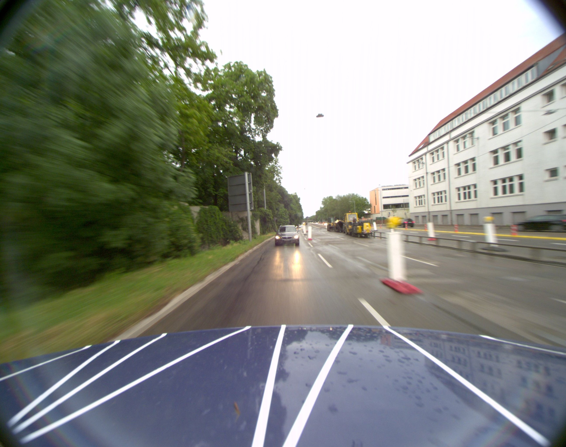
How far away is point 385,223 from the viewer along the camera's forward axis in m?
64.2

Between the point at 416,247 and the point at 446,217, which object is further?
the point at 446,217

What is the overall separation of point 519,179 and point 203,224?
113 ft

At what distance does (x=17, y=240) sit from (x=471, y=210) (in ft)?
136

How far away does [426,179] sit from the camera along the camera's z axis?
127ft

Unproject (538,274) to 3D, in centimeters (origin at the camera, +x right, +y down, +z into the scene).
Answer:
(813, 156, 636)

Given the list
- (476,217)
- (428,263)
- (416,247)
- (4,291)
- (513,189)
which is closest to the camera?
(4,291)

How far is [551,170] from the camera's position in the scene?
19.5 metres

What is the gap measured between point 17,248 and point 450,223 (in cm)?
4446

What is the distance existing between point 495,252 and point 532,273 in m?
3.95

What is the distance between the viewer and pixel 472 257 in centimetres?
885

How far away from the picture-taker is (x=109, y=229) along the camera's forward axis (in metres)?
6.14

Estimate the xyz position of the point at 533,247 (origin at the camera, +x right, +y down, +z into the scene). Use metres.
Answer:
(12.73, 1.11, 10.16)

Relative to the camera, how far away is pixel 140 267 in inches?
248

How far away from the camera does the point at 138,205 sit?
6.23 meters

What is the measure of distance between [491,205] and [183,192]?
35946 millimetres

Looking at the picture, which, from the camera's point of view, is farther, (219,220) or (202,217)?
(219,220)

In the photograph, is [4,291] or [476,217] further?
[476,217]

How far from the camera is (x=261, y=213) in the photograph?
34430mm

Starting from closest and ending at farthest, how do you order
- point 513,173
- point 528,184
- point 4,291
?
point 4,291 → point 528,184 → point 513,173

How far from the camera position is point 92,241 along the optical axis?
5.79m

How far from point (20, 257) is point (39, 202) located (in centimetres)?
146

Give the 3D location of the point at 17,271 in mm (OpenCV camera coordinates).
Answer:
(-6586, 1130, 4903)
